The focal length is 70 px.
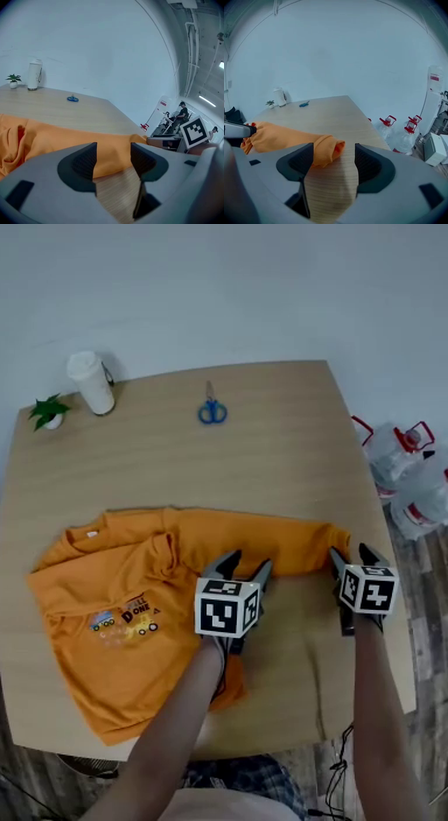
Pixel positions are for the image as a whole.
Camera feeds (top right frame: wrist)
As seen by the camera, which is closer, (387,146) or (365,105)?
(387,146)

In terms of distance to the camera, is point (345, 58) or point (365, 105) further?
point (365, 105)

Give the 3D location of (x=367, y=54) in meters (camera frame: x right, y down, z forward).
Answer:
(0.301, -0.530, 0.470)

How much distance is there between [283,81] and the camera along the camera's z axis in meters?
0.540

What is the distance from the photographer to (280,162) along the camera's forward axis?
3.7 centimetres

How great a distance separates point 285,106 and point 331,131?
1.908 feet

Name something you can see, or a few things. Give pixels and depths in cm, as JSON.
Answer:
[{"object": "cuff", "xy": [328, 148], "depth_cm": 13.4}]

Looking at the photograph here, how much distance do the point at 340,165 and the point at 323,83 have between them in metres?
0.614

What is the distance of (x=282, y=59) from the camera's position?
442 mm

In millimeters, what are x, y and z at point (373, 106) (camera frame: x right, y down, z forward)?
(424, -66, 691)

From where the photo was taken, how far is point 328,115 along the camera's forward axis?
0.312 m

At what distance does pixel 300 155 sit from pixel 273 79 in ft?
2.954

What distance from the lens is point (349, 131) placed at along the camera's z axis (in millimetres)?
205

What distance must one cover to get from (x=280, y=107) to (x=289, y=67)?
40.5 centimetres

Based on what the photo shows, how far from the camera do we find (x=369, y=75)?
1.827 feet

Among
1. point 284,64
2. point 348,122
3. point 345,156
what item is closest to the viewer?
point 345,156

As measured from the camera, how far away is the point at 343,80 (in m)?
0.578

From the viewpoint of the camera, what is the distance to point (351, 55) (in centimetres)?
48.1
